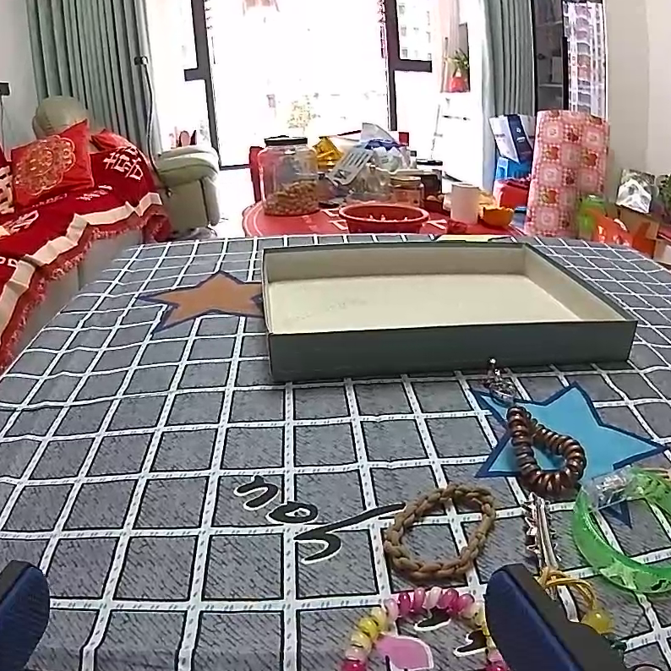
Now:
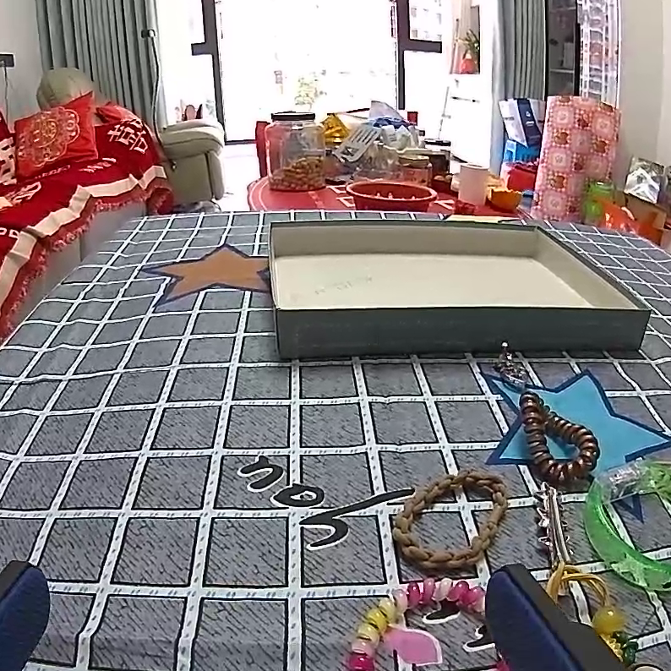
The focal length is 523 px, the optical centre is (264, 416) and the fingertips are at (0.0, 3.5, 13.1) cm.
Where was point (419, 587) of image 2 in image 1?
[410, 597]
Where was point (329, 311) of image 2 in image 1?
[321, 334]
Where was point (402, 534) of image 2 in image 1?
[393, 546]
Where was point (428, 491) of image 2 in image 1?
[418, 505]
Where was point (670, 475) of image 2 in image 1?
[658, 481]
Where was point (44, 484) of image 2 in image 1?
[47, 507]
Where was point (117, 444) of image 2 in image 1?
[118, 467]
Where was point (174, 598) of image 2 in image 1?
[174, 612]
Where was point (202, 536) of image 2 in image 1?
[200, 553]
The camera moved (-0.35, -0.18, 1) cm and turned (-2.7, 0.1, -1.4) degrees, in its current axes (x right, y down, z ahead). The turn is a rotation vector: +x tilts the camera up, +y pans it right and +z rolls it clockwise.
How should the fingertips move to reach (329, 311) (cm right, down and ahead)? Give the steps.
In image 1: (321, 334)
Lens distortion: small
With the camera's turn undone = (321, 334) rotated by (2.7, -0.1, 1.4) degrees = (323, 310)
Shift in x = 323 - 329 = -6 px, too small to triangulate
Depth by eye ≈ 31.7 cm
Right of the camera = (x - centre x) * depth / focal length = (329 - 264) * 31.7 / 523 = 3.9 cm
Down from the camera = (y - centre y) * depth / focal length = (311 - 416) * 31.7 / 523 = -6.4 cm
From the fingertips = (right, down, depth) - fingertips = (3.9, -6.4, 31.7) - (0.0, 3.5, 13.1) = (3.9, -9.9, 18.6) cm
Between the fingers? no
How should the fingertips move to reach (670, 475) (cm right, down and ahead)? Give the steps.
In image 1: (658, 481)
Lens distortion: too large to triangulate
Depth by eye ≈ 21.2 cm
Right of the camera ≈ 21.3 cm
Down from the camera ≈ 3.1 cm
From the fingertips = (right, down, depth) - fingertips = (21.3, 3.1, 21.2) - (0.0, 3.5, 13.1) = (21.3, -0.4, 8.1) cm
Between the fingers? no
